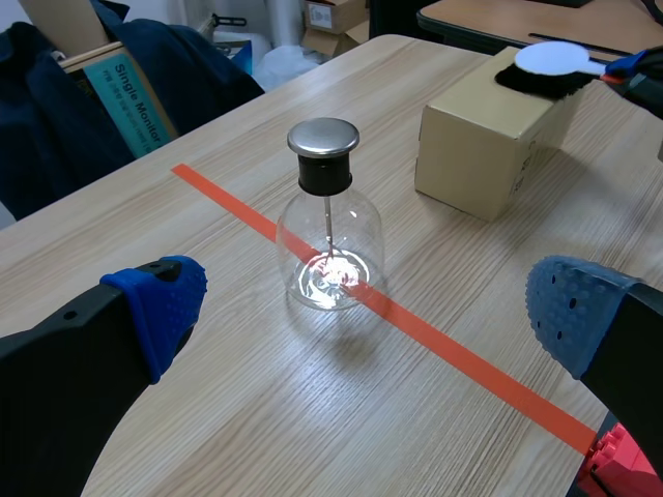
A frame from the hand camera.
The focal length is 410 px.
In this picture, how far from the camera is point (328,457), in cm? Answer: The camera is 28.3 centimeters from point (328,457).
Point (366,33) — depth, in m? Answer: 2.136 meters.
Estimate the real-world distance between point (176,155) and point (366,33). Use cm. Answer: The distance is about 193.2 centimeters.
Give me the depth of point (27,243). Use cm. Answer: Point (27,243) sits about 45.7 centimeters away.
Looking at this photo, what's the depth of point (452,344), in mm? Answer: 333 millimeters.
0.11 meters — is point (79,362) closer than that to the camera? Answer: Yes
